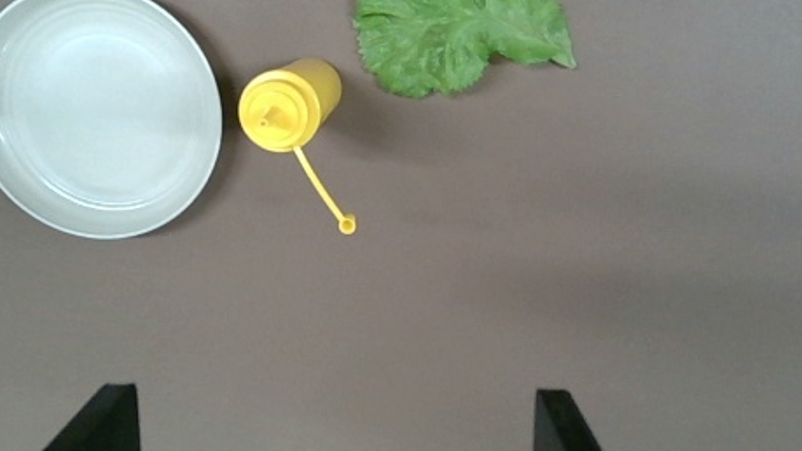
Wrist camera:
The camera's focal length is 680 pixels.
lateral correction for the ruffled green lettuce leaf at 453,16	Right
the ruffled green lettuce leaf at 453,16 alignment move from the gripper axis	Right 6.3 cm, up 12.4 cm
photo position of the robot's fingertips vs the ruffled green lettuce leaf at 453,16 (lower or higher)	Lower
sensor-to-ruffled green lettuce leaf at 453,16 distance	49.8 cm
